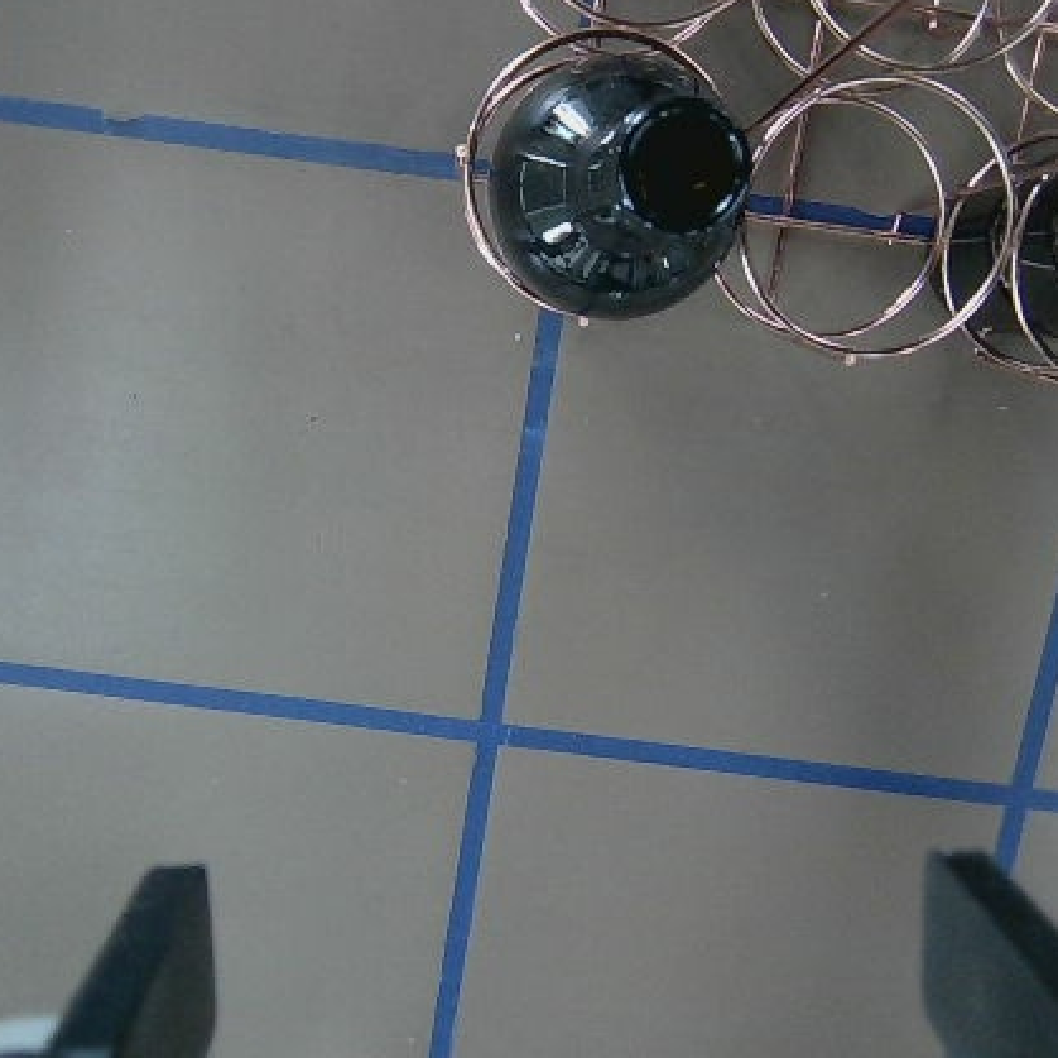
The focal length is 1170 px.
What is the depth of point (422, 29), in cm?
46.2
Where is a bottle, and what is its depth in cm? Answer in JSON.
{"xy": [622, 167], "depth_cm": 22.3}
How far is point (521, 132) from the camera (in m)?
0.31
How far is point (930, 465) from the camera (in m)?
0.49
